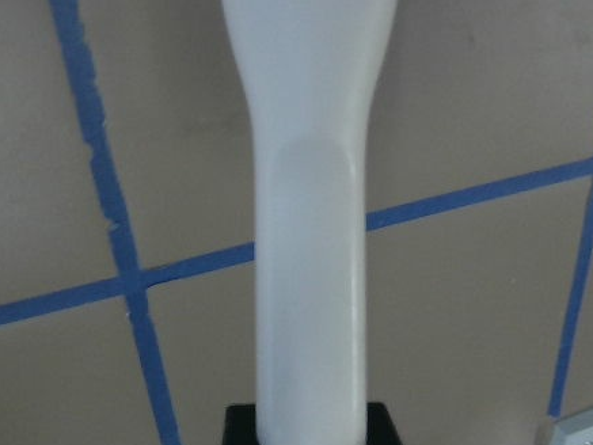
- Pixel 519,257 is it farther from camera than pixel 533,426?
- No.
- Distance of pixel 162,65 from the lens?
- The depth is 9.1 in.
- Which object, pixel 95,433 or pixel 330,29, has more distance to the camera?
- Looks like pixel 95,433.
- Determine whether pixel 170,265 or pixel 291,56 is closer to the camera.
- Closer: pixel 291,56
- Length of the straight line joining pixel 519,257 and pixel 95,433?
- Best guess: 9.3 in.
